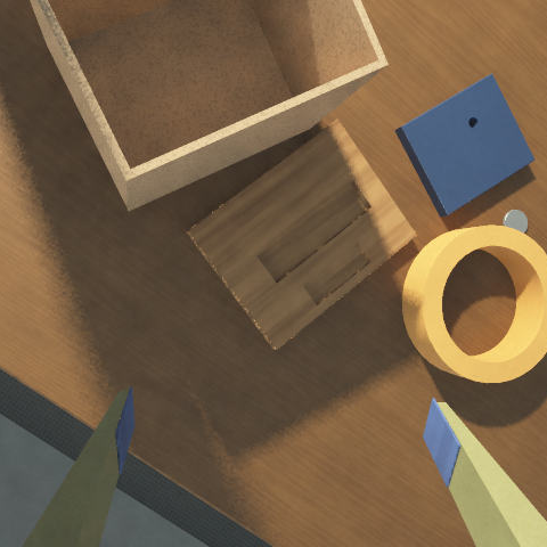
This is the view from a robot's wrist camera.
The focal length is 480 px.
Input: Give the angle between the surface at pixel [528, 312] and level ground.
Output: Around 90°.
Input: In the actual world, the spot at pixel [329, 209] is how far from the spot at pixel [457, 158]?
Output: Around 96 mm.
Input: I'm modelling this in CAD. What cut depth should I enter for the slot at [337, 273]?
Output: Around 3 mm.
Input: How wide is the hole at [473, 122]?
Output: Around 7 mm.
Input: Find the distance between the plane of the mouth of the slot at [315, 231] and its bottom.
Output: Around 5 mm.
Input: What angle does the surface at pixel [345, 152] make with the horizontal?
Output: Around 0°.
